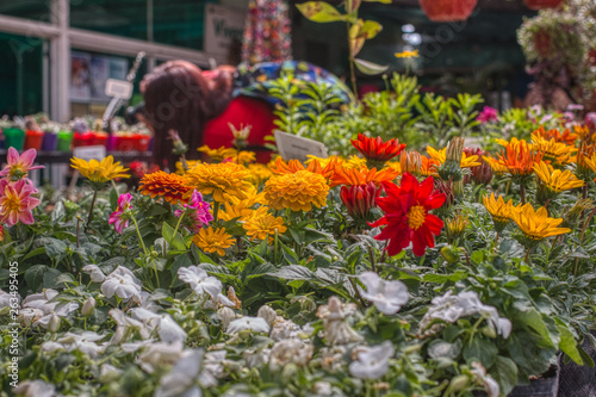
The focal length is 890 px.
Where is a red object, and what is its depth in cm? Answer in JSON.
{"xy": [409, 215], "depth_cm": 87.4}
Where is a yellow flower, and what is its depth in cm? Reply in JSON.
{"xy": [221, 180], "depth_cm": 100.9}
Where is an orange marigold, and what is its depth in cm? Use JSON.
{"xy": [297, 191], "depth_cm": 98.6}
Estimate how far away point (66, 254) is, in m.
1.051
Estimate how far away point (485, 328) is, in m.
0.826
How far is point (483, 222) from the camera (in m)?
1.067
